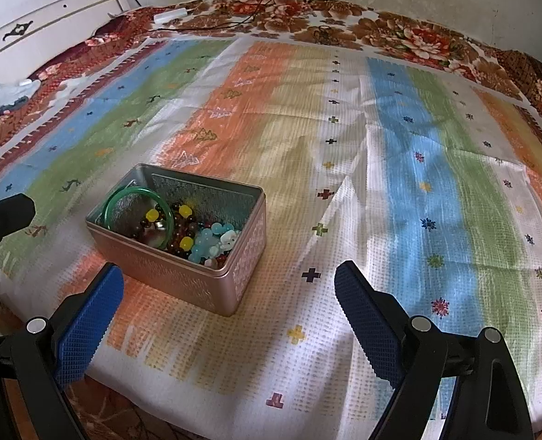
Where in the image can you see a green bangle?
(138, 197)

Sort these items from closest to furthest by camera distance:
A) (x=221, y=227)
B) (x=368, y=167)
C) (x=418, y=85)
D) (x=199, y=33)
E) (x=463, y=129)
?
(x=221, y=227) < (x=368, y=167) < (x=463, y=129) < (x=418, y=85) < (x=199, y=33)

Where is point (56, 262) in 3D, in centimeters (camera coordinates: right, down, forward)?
(-23.1, 5.4, 24.4)

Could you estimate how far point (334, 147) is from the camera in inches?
15.22

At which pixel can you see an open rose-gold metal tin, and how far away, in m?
(188,277), 0.198 m

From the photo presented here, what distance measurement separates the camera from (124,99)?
19.08 inches

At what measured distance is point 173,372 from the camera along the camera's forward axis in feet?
0.63

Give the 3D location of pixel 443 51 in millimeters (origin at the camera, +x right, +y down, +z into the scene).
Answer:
(601, -527, 692)

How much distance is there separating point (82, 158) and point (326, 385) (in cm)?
43.5

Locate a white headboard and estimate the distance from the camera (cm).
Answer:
(18, 42), 54.8 cm

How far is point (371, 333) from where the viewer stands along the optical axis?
0.287ft

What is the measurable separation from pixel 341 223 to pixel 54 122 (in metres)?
0.58

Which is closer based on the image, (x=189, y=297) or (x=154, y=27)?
(x=189, y=297)

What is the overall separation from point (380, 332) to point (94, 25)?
1.39 m

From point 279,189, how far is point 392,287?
0.565 feet

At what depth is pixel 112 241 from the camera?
207 mm

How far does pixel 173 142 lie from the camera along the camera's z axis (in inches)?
15.41

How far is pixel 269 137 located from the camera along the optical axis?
1.323 ft

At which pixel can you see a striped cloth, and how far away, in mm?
(396, 176), 354 mm

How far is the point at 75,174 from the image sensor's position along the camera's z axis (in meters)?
0.34

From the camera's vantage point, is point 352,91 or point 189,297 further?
point 352,91
